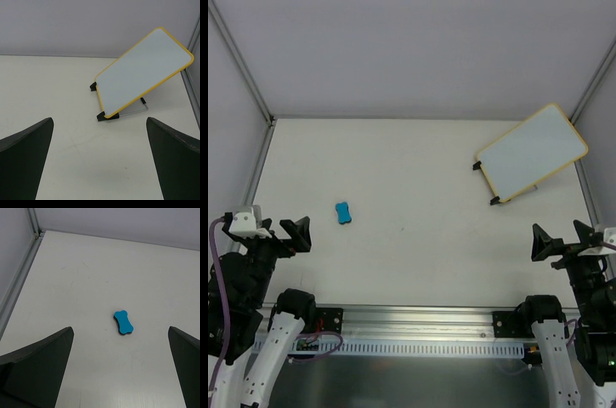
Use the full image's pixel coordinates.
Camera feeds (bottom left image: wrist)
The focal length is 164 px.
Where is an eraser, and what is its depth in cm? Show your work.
Location: (123, 322)
Endpoints: (119, 311), (127, 334)
Apparent span = sqrt((127 - 119)**2 + (334 - 311)**2) = 24 px
True span ~ 7.2 cm
Distance from the camera = focal length * true span / apparent span = 164 * 7.2 / 24 = 49.2 cm
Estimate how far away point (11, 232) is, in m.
0.503
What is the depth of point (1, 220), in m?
0.449
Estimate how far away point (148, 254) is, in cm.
67.0
